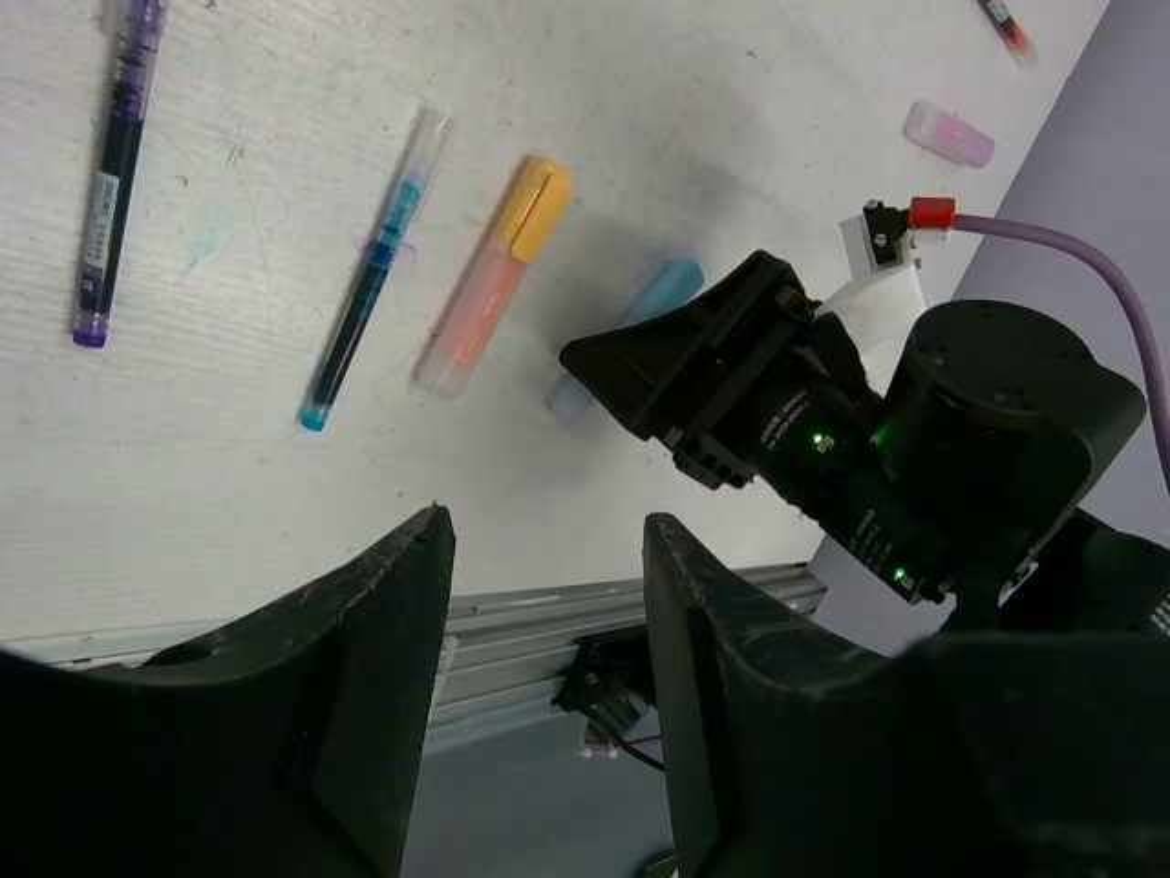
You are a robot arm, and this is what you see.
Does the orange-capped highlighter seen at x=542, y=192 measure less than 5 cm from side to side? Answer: yes
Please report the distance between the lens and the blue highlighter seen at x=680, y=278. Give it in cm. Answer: 40.4 cm
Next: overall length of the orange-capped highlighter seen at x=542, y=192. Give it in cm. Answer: 11.6 cm
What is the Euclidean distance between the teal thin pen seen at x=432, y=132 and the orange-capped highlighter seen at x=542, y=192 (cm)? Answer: 5.4 cm
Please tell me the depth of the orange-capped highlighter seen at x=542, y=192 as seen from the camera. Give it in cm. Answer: 31.7 cm
